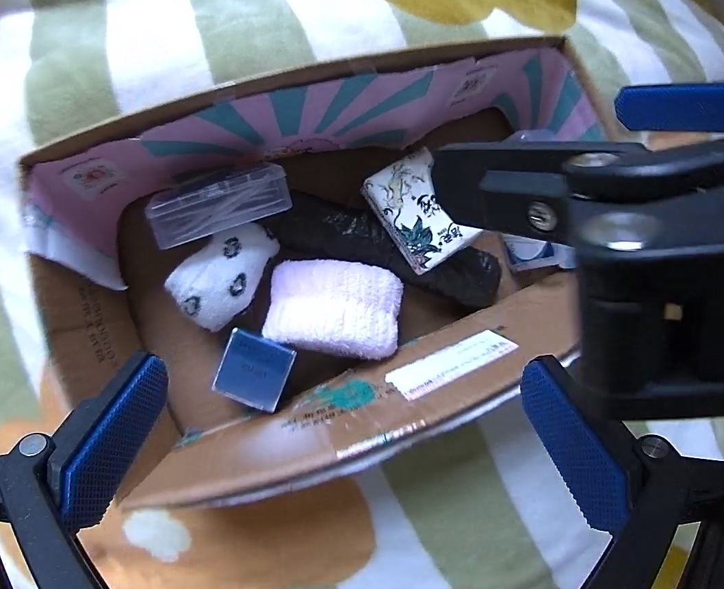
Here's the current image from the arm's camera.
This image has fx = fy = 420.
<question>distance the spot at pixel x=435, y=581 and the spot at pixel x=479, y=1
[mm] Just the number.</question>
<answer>481</answer>
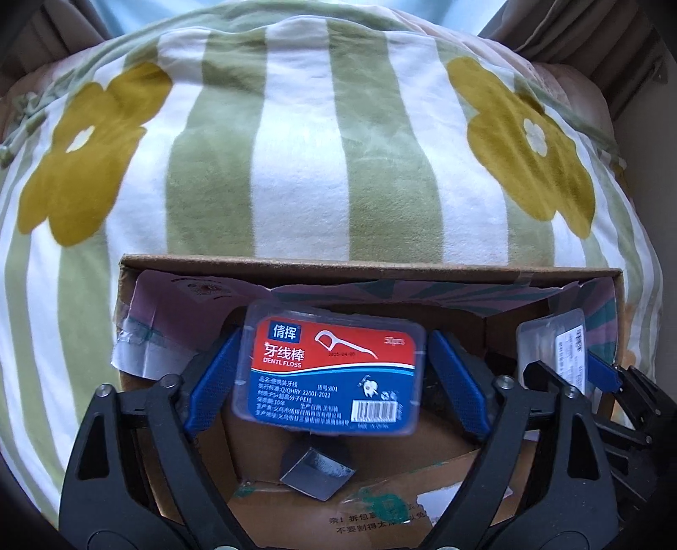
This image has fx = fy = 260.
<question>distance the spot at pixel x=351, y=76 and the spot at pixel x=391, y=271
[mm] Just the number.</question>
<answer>226</answer>
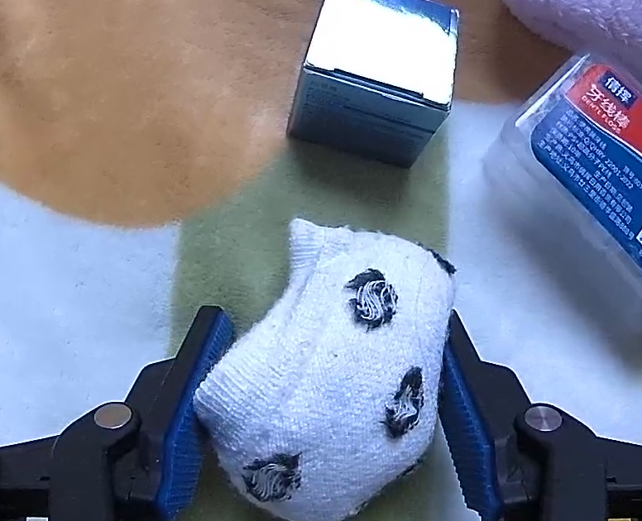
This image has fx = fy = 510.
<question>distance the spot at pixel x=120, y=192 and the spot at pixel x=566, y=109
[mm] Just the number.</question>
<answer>129</answer>
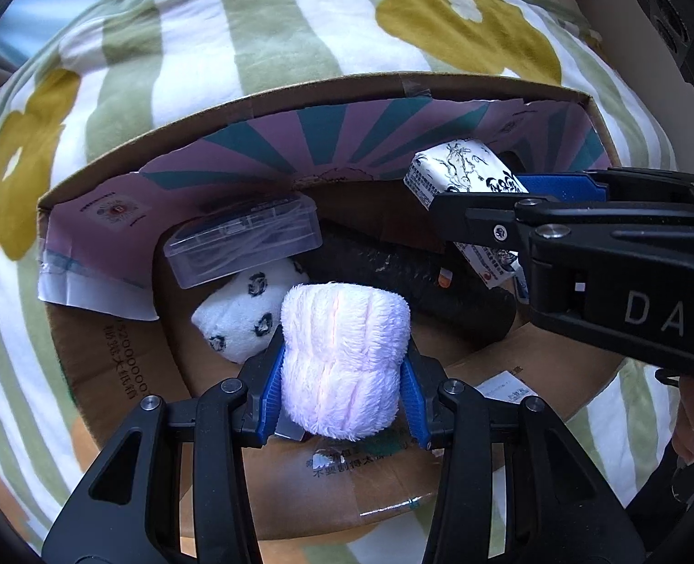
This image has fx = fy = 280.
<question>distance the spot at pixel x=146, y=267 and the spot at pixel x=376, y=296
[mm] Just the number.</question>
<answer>158</answer>
